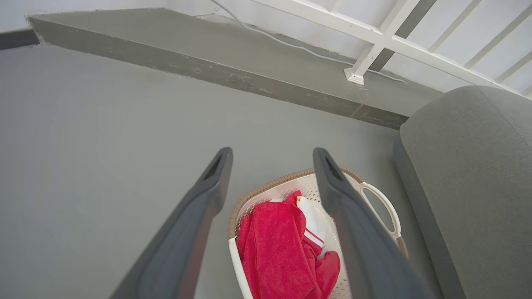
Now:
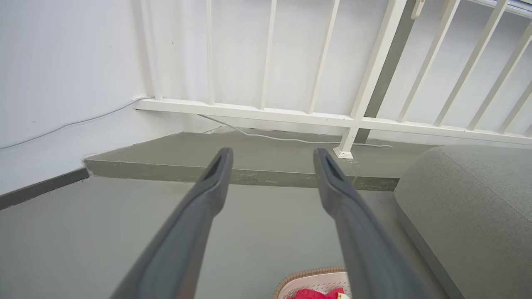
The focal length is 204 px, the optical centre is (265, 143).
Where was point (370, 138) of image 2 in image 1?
[385, 67]
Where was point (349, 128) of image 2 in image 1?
[372, 45]
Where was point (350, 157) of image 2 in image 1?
[360, 82]
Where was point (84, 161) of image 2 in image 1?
[30, 19]
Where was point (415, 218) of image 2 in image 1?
[416, 157]
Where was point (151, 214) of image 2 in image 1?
[116, 100]
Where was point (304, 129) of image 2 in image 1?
[315, 40]
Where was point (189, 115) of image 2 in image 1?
out of view
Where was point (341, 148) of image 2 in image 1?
[354, 70]
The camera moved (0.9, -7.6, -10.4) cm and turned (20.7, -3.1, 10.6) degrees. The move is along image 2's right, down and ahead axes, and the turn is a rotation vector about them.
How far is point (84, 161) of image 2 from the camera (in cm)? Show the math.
Same point in image 1: (30, 19)
Lens distortion: too large to triangulate
Depth ≈ 67.9 cm
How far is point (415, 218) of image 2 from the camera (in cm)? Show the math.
Same point in image 1: (416, 157)
Lens distortion: small
Without the rotation = (416, 157) rotated by (-20.7, 3.1, -10.6) degrees = (453, 204)
Shift in x = 453 - 415 = 38 px
Pixels from centre = 453 - 265 = 188 px
Depth = (focal length × move right - pixels from centre × move ahead) / shift = (204 × 0.9 - 188 × (-10.4)) / 38 = (183.6 - (-1955.2)) / 38 = 2138.8 / 38 = 56.3 cm
